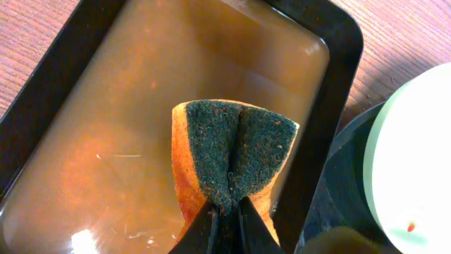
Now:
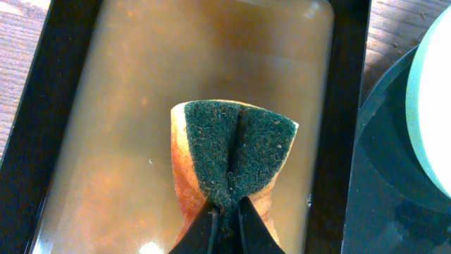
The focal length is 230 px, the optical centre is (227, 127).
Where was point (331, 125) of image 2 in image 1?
[307, 148]
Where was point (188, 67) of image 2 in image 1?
[199, 65]
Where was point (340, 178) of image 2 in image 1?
[306, 192]
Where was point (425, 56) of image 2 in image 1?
[388, 111]
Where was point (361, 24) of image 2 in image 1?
[350, 72]
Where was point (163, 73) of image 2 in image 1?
[176, 65]
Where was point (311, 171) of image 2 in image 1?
[281, 182]
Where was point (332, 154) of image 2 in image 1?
[302, 172]
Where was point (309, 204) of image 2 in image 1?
[273, 211]
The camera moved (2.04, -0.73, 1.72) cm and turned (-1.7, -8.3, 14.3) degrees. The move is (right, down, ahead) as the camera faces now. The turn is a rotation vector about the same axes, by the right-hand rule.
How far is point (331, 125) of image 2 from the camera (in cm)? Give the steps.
In image 1: (307, 148)
Lens distortion: small
With the camera's turn undone = (307, 148) rotated by (1.7, 8.3, -14.3) degrees = (348, 116)
Shift in x = 348 - 331 = 17 px
Pixels from centre = 348 - 227 = 121 px
Depth = (focal length * move right - pixels from centre * move ahead) / shift = (230 * 2.04 - 121 * 1.72) / 17 = (469.2 - 208.12) / 17 = 261.08 / 17 = 15.4 cm
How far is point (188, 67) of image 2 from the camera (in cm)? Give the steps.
In image 1: (199, 65)
Lens distortion: small
With the camera's turn undone = (199, 65) rotated by (1.7, 8.3, -14.3) degrees = (217, 63)
Shift in x = 217 - 188 = 29 px
Pixels from centre = 217 - 227 = -10 px
Depth = (focal length * move right - pixels from centre * move ahead) / shift = (230 * 2.04 - (-10) * 1.72) / 29 = (469.2 - (-17.2)) / 29 = 486.4 / 29 = 16.8 cm
